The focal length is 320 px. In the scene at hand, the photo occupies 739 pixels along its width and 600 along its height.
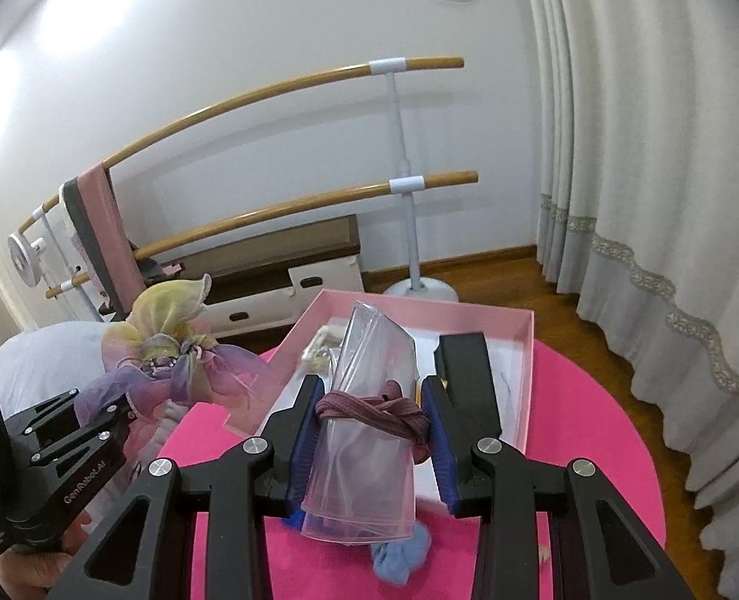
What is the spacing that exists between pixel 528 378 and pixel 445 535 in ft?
0.57

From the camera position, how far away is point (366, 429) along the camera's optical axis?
0.10 m

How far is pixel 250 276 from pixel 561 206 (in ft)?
4.79

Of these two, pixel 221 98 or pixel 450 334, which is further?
pixel 221 98

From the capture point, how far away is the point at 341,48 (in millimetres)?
1083

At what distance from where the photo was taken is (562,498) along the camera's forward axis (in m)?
0.06

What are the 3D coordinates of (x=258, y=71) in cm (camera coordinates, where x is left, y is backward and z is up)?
(48.7, -109.3, 100.3)

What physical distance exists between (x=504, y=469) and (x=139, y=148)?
1.49 m

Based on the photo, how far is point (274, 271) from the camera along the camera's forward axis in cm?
143.1

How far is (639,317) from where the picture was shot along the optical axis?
34.62 inches

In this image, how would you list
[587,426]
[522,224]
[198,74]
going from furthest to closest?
[522,224], [198,74], [587,426]

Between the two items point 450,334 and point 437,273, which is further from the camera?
point 437,273

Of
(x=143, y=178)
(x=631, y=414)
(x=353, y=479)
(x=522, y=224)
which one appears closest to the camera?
(x=353, y=479)

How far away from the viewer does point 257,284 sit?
4.764ft

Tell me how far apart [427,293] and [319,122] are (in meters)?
0.95

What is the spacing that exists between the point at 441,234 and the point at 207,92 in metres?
1.41

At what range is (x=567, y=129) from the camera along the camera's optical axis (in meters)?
0.99

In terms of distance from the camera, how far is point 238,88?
1121mm

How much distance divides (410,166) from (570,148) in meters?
0.71

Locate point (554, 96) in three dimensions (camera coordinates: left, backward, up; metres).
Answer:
(-0.806, -1.029, 0.895)

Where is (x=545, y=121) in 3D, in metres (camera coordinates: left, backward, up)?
(-0.786, -1.125, 0.803)

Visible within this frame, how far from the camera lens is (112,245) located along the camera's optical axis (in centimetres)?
113.9
